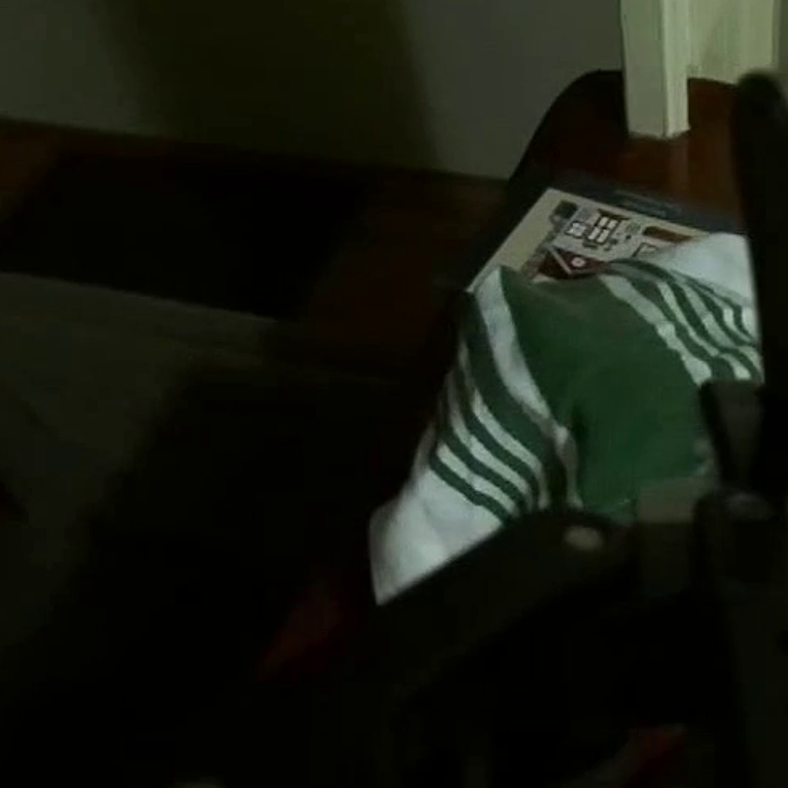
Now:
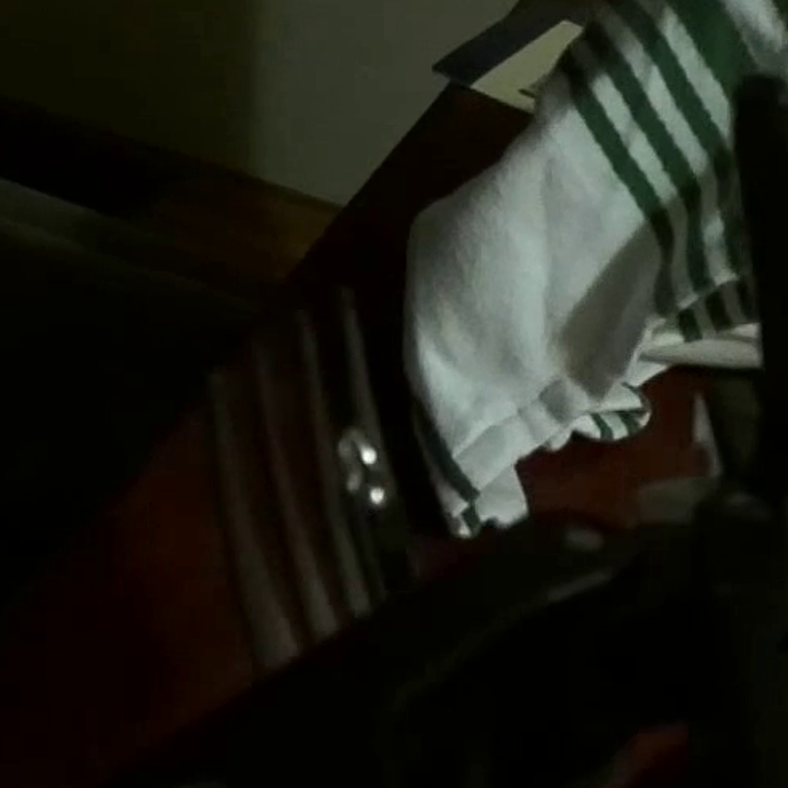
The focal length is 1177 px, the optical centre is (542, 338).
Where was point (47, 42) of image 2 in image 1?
[242, 95]
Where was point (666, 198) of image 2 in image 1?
[510, 509]
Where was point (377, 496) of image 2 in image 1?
hidden
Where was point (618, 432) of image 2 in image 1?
hidden
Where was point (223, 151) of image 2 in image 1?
[409, 156]
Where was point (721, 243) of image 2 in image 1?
hidden
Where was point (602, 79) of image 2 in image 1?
[444, 446]
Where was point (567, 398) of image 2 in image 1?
hidden
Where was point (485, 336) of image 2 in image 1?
hidden
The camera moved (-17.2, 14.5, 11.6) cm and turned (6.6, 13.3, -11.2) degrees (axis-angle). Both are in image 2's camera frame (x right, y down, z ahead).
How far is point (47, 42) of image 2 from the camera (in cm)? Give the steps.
Same point in image 1: (242, 95)
Lens distortion: small
With the camera's turn undone = (242, 95) rotated by (-6.6, -13.3, 11.2) degrees = (-16, 134)
Shift in y = 134 − 42 = 92 px
Pixels from centre = 134 − 338 = -204 px
Depth = (focal length × move down − pixels from centre × move ahead) ÷ shift = (1177 × 14.5 − (-204) × 11.6) ÷ 92 = (17066.5 − (-2366.4)) ÷ 92 = 19432.9 ÷ 92 = 211.2 cm
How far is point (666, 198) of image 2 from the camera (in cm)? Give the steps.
Same point in image 1: (510, 509)
Lens distortion: small
With the camera's turn undone = (510, 509) rotated by (-6.6, -13.3, 11.2) degrees = (178, 622)
Shift in x = 178 − 666 = -488 px
Pixels from centre = 178 − 542 = -364 px
Depth = (focal length × move right − pixels from centre × move ahead) ÷ shift = (1177 × (-17.2) − (-364) × 11.6) ÷ (-488) = (-20244.4 − (-4222.4)) ÷ (-488) = -16022 ÷ (-488) = 32.8 cm
